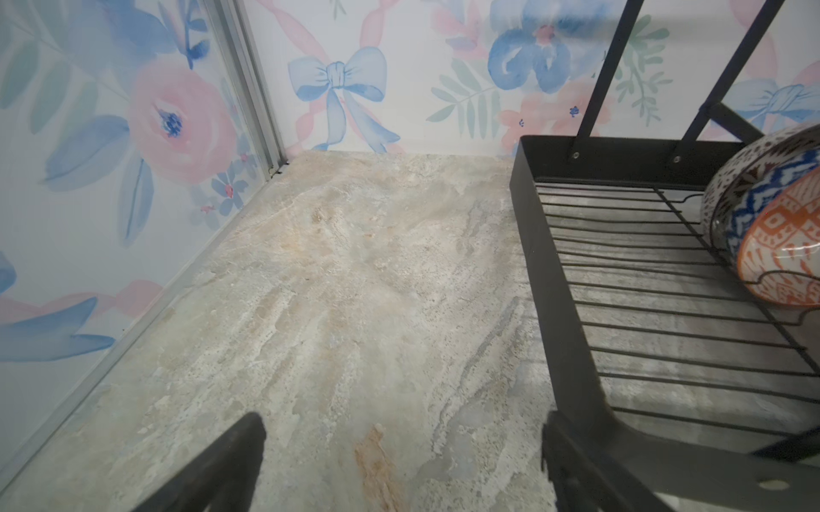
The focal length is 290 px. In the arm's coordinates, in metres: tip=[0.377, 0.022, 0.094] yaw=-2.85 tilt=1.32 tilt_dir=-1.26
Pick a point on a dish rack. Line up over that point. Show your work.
Dish rack: pixel (684, 370)
Where the gripper would land: (407, 498)
Error right in the image ~ 0.186 m
Error up in the image ~ 0.061 m
Image right, in the arm's axes = (cos(yaw), sin(yaw)) = (cos(-2.85), sin(-2.85)) = (-0.958, -0.287)
Image up, in the arm's axes = (-sin(yaw), cos(yaw)) = (0.287, -0.958)
Move = error right * image right + error up * image up = 0.186 * (-0.958, -0.287) + 0.061 * (0.287, -0.958) = (-0.161, -0.112) m
Target = tip + move = (0.377, 0.022) + (-0.161, -0.112) = (0.216, -0.090) m
Distance to move = sqrt((-0.161)**2 + (-0.112)**2) = 0.196 m
Lined up to begin with (within 0.02 m)? 0.196 >= 0.02, so no
